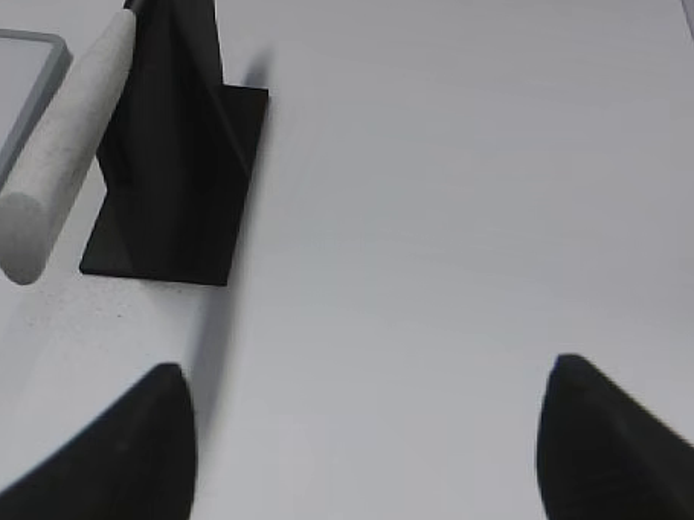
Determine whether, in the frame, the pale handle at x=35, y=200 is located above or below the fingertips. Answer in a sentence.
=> The pale handle at x=35, y=200 appears above the fingertips in the frame.
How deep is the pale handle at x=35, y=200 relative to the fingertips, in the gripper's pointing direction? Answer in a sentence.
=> Along where the gripper points, the separation between its tips and the pale handle at x=35, y=200 is 5.1 in.
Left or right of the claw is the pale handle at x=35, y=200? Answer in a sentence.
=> Measured against the claw, the pale handle at x=35, y=200 lies left.
